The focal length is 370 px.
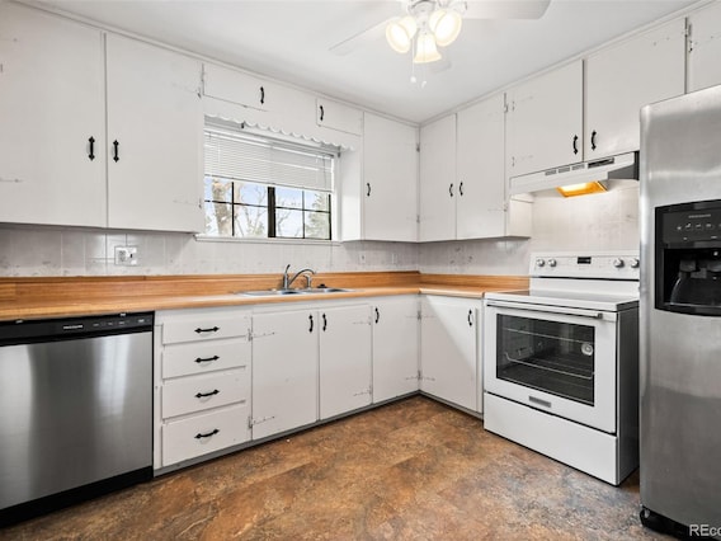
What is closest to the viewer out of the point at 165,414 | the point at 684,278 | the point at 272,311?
the point at 684,278

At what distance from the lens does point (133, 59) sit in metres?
2.27

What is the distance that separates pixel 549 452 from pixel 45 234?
10.7 ft

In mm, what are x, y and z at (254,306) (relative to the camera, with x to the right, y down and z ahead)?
(-661, 226, 2343)

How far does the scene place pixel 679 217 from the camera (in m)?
1.54

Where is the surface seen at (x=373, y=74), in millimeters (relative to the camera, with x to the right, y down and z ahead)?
(98, -1438, 2743)

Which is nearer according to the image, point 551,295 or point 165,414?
point 165,414

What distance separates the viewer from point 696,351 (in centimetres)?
150

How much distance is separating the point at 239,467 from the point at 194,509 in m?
0.38

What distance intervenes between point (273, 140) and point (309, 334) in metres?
1.65

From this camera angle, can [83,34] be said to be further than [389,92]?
No

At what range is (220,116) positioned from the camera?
8.51 feet

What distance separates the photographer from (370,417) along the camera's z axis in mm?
2825

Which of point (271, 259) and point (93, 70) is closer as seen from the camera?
point (93, 70)

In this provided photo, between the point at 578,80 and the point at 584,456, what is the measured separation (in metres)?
2.34

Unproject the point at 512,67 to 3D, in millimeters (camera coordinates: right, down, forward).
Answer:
(1077, -1437, 2642)

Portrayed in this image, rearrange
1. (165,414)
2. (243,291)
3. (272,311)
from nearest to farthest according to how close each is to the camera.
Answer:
(165,414)
(272,311)
(243,291)

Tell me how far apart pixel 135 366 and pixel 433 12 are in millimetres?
2240

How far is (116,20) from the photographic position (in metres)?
2.16

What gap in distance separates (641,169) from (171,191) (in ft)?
8.49

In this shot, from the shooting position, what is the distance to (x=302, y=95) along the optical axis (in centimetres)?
296

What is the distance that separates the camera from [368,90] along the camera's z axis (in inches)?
118

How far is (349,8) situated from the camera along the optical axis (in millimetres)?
2017
